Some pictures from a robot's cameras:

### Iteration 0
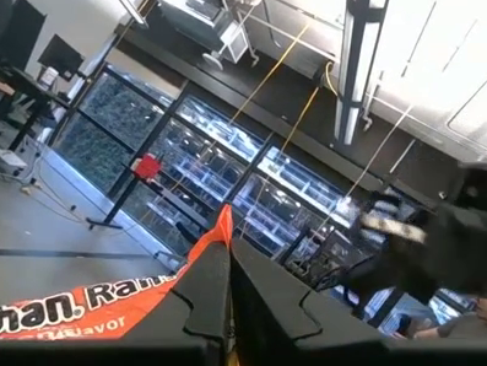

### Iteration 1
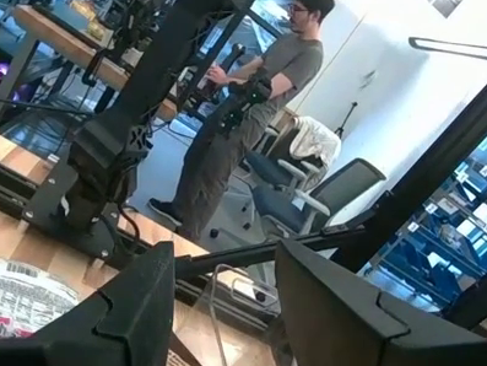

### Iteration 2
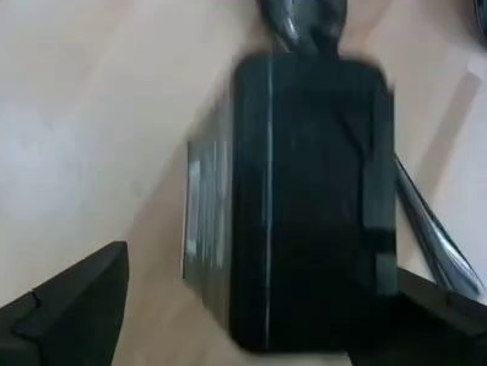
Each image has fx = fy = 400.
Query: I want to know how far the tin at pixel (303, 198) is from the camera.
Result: 0.2 ft
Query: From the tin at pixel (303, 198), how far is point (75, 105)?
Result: 0.4 ft
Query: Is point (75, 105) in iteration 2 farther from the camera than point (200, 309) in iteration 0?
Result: yes
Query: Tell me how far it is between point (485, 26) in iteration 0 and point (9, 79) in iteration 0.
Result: 12.5 ft
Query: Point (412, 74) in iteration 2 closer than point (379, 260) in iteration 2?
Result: no
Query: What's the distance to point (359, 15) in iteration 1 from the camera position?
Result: 13.2 ft
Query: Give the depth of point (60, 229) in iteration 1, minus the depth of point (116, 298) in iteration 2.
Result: 1.3 ft
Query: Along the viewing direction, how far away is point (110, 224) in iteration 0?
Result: 15.6 ft
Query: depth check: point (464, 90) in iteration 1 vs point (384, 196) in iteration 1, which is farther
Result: point (464, 90) in iteration 1
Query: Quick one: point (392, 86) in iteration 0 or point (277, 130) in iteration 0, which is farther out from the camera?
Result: point (277, 130) in iteration 0
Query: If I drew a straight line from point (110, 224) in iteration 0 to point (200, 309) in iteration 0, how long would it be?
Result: 16.4 ft
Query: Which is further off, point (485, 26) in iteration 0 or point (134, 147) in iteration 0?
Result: point (134, 147) in iteration 0
